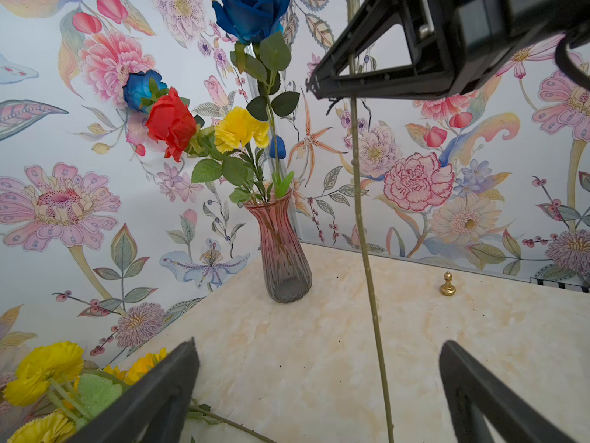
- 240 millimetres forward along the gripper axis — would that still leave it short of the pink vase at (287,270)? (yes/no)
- Yes.
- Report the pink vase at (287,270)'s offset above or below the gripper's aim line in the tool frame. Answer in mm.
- Down by 232 millimetres.
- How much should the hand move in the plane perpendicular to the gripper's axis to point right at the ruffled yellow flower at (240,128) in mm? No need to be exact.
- Left by 103 millimetres, then up by 37 millimetres.
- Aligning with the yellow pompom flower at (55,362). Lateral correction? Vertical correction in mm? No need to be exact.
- Left by 329 millimetres, then down by 205 millimetres.
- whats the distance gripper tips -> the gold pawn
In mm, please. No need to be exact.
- 443 millimetres.
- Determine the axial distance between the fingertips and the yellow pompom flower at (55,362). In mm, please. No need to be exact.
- 136 millimetres.
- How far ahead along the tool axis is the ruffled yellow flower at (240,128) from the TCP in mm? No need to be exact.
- 276 millimetres.
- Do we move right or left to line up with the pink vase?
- Left.
